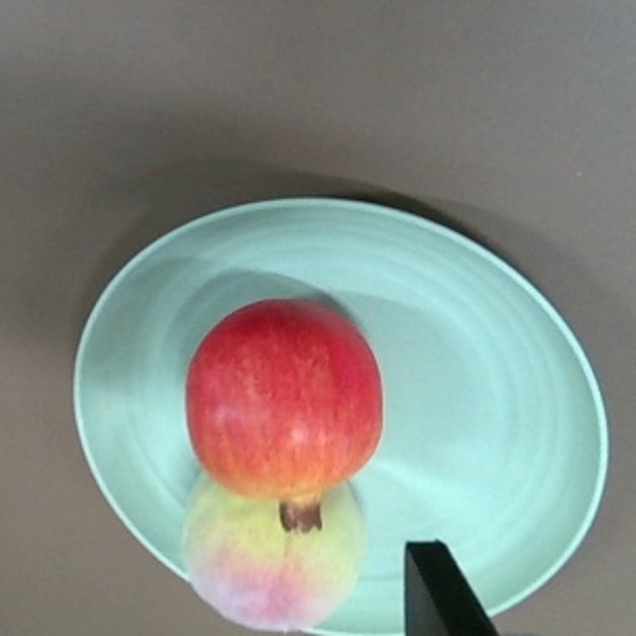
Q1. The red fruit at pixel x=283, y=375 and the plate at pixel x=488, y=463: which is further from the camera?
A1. plate

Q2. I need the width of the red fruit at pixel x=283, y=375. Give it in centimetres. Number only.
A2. 7.4

